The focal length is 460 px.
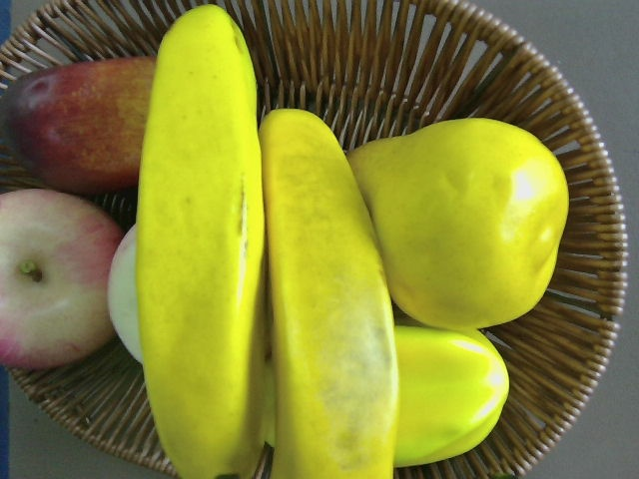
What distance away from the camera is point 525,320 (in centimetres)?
19.9

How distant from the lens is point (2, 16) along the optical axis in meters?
0.271

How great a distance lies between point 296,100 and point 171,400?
5.85 inches

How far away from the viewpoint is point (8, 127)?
0.203m

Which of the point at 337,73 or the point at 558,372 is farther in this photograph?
the point at 337,73

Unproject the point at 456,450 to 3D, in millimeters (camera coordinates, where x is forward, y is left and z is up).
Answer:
(175, -52, -81)

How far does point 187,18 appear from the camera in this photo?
0.165 metres

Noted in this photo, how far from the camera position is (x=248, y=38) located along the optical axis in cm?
20.7

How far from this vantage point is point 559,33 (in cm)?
20.0

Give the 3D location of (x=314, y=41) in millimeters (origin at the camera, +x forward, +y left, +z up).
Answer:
(200, 3, 85)

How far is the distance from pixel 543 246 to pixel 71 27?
226 mm

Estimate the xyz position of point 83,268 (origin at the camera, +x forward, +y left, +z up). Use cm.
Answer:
(19.7, 10.1, -1.3)

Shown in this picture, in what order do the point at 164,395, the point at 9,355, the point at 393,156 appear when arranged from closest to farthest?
the point at 164,395
the point at 393,156
the point at 9,355

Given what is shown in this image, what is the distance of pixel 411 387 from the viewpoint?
0.554 ft

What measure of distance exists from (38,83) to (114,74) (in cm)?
3.5

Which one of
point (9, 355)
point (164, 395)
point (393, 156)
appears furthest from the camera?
point (9, 355)

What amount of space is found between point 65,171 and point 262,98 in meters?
0.095

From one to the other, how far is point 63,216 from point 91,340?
0.056 m

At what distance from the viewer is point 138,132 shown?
19.0 centimetres

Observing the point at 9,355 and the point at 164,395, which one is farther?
the point at 9,355

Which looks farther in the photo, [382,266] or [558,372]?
[558,372]

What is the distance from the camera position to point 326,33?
196 mm

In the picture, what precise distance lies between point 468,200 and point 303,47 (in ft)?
0.359
